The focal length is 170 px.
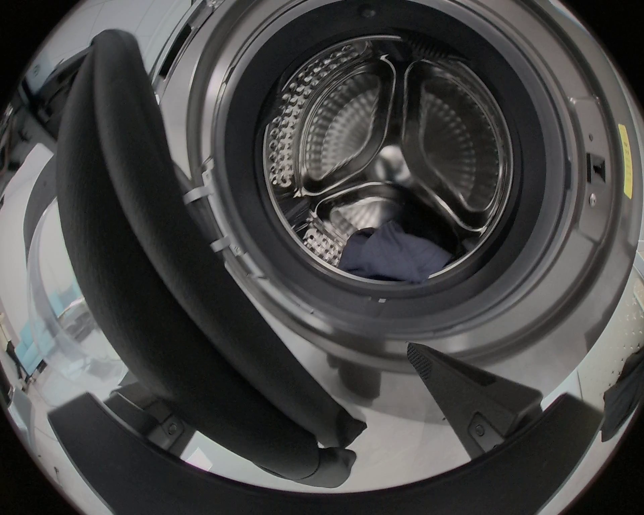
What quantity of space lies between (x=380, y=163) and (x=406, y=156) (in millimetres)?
57

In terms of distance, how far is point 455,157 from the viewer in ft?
0.885

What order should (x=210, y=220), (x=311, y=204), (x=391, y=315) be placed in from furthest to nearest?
(x=311, y=204) > (x=210, y=220) > (x=391, y=315)

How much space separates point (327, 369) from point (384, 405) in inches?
5.53

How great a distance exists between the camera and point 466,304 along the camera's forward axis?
0.379 feet

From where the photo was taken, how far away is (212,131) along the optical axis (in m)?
0.157

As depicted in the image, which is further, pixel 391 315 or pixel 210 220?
pixel 210 220

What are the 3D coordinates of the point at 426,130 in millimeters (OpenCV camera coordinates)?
(205, -250, 266)

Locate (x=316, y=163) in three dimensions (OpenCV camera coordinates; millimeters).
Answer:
(-18, -249, 433)

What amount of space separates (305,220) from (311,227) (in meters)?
0.028

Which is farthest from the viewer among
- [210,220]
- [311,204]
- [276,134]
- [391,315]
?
[311,204]

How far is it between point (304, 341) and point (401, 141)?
41.2cm

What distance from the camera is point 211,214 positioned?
0.218 meters

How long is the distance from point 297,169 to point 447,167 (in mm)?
370

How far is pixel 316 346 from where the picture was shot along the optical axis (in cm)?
24.7

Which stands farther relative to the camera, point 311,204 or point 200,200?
point 311,204

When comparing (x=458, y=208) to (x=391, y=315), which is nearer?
(x=391, y=315)

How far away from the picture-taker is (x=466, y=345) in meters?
0.126

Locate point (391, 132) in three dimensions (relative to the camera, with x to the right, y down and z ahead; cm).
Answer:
(13.9, -25.0, 29.2)

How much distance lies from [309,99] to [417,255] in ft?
1.379

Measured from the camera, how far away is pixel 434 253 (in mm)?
213

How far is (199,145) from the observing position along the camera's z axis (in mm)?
177

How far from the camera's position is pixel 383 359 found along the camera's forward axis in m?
0.191
